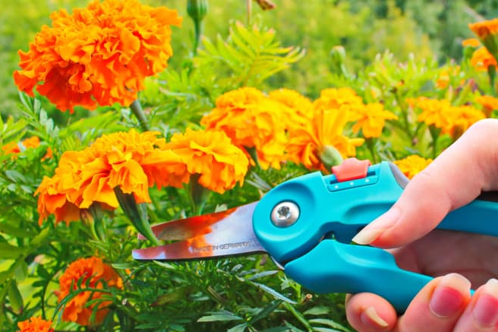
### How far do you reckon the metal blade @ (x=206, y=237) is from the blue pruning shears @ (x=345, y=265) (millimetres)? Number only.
59

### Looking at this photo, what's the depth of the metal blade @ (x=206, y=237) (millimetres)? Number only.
363

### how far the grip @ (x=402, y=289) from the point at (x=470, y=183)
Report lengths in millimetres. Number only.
50

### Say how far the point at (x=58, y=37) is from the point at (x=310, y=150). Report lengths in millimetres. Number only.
122

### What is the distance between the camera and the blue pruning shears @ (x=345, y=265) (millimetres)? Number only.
348

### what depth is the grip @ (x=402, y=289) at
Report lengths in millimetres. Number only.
347

